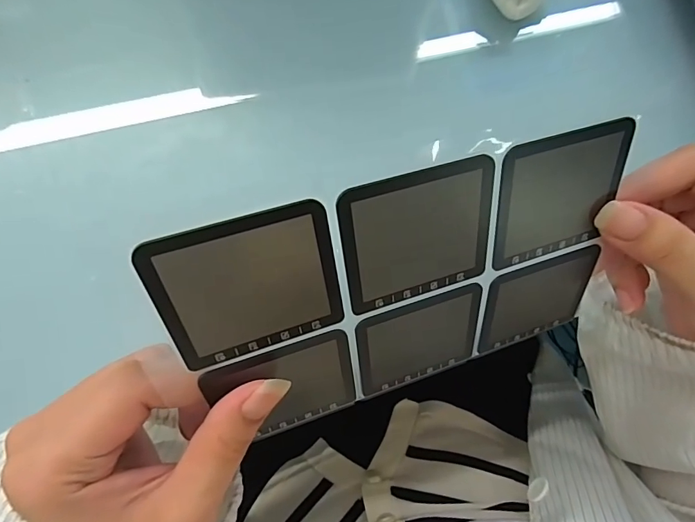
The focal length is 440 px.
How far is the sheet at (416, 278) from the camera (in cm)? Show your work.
Opposite edges: (131, 259), (637, 126)
Actual span ~ 20.4 cm
Apparent span = sqrt((637 - 131)**2 + (259 - 126)**2) = 523 px
Depth = focal length * actual span / apparent span = 440 * 20.4 / 523 = 17.2 cm
